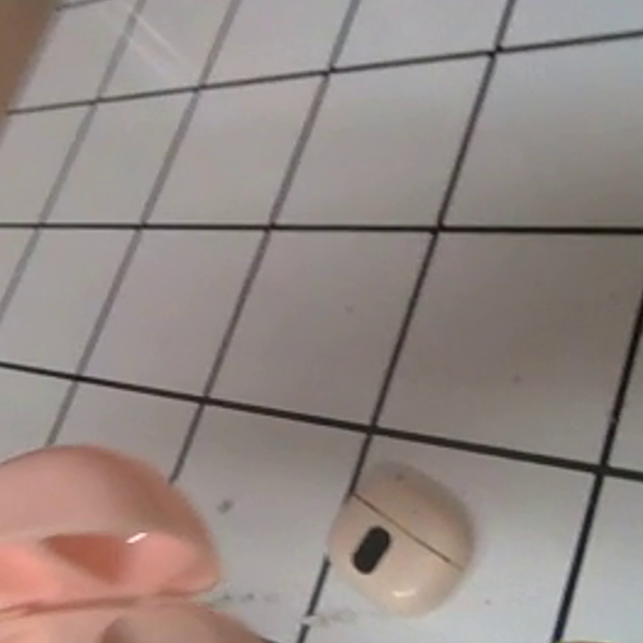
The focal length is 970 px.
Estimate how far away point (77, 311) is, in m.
0.58
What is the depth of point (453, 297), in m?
0.42
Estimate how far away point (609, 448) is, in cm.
35.4
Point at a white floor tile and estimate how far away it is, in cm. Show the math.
Position in the image: (512, 338)
Edges: (417, 313), (623, 351)
Span in pixels = sqrt((623 - 417)^2 + (351 - 313)^2) = 209 px
True span: about 9.1 cm
Depth = focal length * true span / span in pixels = 970 * 9.1 / 209 = 42.2 cm
